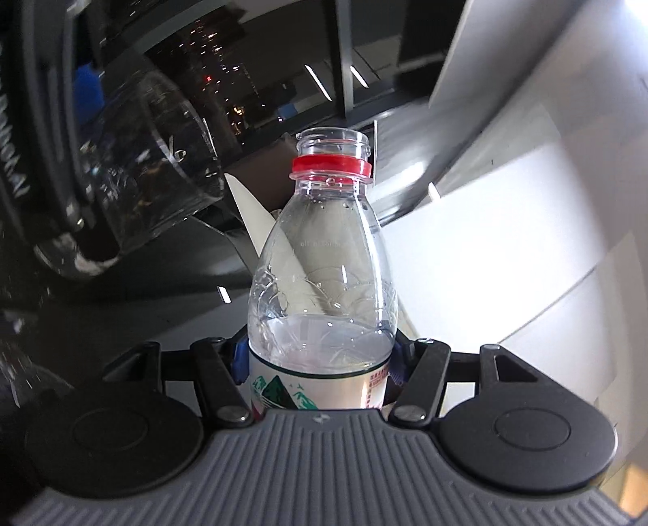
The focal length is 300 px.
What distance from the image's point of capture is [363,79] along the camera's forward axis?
184.9cm

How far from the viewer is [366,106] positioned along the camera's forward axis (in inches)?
81.62

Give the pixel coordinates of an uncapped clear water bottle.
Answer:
[324, 283]

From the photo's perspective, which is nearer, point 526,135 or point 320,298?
point 320,298

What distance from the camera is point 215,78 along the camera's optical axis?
1282 mm

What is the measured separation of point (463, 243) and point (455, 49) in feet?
3.845

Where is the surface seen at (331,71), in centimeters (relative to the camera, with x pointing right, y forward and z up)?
(6.8, 162.5, 116.0)

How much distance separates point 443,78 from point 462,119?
1047mm

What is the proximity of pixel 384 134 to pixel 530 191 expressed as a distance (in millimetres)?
1349

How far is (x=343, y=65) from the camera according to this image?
4.948ft

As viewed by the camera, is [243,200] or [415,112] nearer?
[243,200]

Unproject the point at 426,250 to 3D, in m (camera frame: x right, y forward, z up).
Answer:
(0.555, 1.503, 0.031)

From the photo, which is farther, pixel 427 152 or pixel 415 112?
pixel 427 152

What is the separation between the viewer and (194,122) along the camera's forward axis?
0.527 ft

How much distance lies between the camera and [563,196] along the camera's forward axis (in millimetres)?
1420

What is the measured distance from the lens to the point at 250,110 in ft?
5.549

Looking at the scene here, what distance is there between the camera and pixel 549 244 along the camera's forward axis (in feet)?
4.639

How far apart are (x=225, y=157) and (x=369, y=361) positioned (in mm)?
2183

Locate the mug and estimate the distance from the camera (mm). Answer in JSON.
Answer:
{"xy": [150, 162], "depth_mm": 107}
